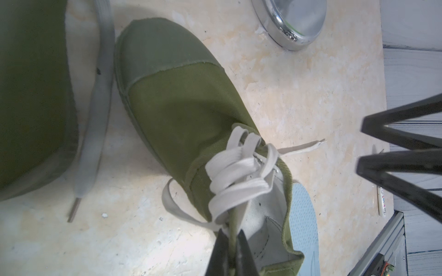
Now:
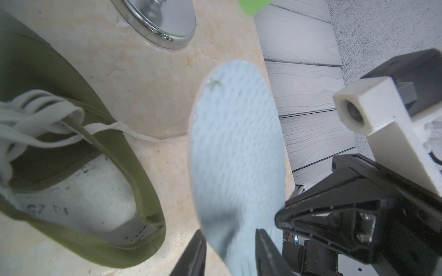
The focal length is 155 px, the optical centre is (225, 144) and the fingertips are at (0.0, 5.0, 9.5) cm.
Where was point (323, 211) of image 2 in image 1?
out of view
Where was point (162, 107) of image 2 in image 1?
[281, 119]
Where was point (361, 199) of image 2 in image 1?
out of view
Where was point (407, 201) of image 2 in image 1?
out of view
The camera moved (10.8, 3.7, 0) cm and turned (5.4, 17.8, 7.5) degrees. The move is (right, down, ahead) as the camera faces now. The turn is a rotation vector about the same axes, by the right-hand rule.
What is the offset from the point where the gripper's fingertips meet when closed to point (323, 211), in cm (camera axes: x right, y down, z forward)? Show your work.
In image 1: out of view, so can't triangulate
Depth by eye: about 12.2 cm
Right of the camera: about 7.8 cm
Down from the camera: about 4.9 cm
Offset = (right, down, depth) - fingertips = (7.8, 4.9, 12.2) - (0.0, 5.0, 9.5) = (7.8, -0.1, 2.7) cm
Would closing now pinch that exact spot? no
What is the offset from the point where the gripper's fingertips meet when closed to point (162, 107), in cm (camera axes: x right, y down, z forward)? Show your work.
In image 1: (281, 119)
Lens distortion: small
Corrected for the turn = (281, 119) rotated by (-5.4, -17.8, -7.5) degrees = (228, 131)
Shift in x = 228 - 162 = 66 px
Pixels from centre = 228 - 225 = 3 px
Depth = (focal length * move right - pixels from centre * move ahead) / shift = (155 * 10.8 - 3 * 0) / 66 = (1674 - 0) / 66 = 1674 / 66 = 25.4 cm
Right of the camera: about -10.3 cm
Down from the camera: about -5.6 cm
Offset = (right, down, depth) - fingertips = (-10.3, -5.6, 25.4) - (0.0, 5.0, 9.5) = (-10.3, -10.6, 15.9) cm
Would closing now pinch that exact spot? no
